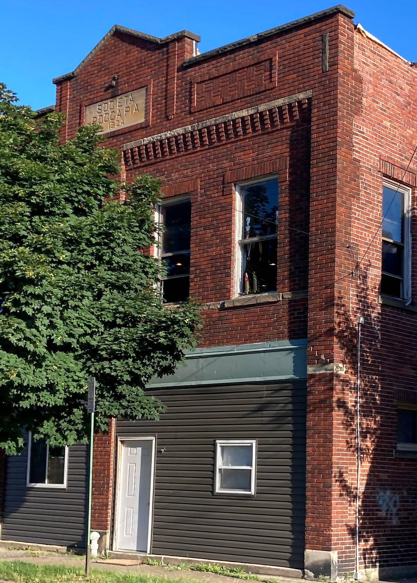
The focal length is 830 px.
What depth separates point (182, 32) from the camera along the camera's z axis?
17.2 meters

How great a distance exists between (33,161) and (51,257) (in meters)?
1.91

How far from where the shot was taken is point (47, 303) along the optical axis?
12.5 metres

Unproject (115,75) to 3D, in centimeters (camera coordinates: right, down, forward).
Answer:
(-210, -489, 1870)

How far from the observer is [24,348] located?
41.0ft

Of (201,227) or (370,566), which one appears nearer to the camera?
(370,566)

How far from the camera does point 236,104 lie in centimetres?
1600

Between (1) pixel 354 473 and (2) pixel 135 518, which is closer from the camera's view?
(1) pixel 354 473

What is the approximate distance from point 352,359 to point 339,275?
145 centimetres

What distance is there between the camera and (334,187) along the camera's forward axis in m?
14.0

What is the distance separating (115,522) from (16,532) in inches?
151

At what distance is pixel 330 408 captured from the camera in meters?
13.4

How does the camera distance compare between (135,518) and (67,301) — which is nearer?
(67,301)

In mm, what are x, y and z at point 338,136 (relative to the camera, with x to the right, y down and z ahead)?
(2215, -2652, 14094)

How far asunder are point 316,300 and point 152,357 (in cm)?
292

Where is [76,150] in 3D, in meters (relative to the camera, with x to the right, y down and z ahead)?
(-2.31, -2.47, 14.43)

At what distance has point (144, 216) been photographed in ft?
49.4

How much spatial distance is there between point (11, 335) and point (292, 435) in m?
5.04

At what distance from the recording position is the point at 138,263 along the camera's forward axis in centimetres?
1478

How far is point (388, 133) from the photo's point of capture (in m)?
15.4

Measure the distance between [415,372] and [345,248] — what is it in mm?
2990
